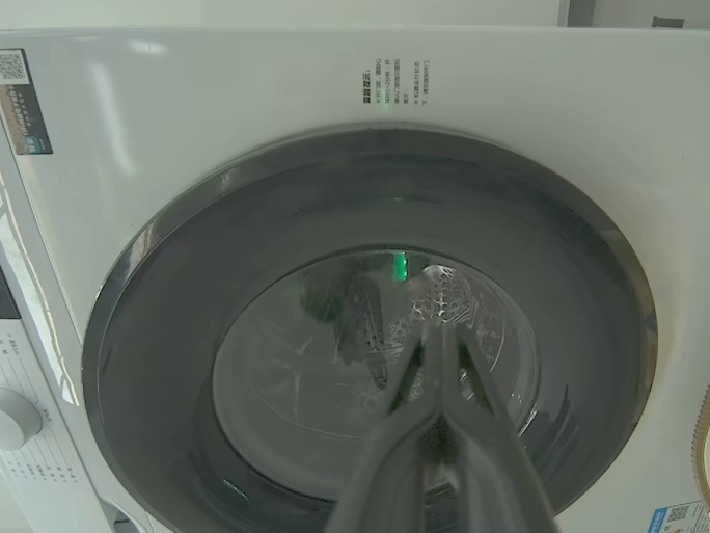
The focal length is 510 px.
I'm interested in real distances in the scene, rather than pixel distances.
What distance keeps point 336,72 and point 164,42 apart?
0.098m

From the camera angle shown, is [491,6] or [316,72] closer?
[316,72]

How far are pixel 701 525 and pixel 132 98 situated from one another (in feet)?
2.322

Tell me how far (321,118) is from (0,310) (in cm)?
25.8

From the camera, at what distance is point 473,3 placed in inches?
33.68

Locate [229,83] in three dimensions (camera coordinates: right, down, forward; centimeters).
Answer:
(-7.3, -10.9, 32.4)

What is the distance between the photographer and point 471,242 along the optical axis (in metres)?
0.349

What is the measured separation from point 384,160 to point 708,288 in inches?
12.05

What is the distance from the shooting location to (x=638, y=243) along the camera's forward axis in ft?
1.244

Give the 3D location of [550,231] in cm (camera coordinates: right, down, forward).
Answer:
(13.0, -2.4, 33.2)

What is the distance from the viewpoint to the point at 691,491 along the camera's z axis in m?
0.516

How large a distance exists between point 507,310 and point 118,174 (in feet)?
0.963

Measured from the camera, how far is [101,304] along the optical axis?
0.347 meters

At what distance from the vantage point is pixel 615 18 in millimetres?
804

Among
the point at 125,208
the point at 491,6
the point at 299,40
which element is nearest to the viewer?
the point at 299,40

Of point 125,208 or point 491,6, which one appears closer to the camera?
point 125,208

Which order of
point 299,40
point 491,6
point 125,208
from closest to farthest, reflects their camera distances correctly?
1. point 299,40
2. point 125,208
3. point 491,6

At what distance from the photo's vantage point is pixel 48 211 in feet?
1.168

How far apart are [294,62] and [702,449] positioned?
48.3cm

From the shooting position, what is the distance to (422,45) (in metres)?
0.317

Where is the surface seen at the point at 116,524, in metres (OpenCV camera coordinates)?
(-0.217, 0.237, 0.491)

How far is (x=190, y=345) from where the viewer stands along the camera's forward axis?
1.250 feet
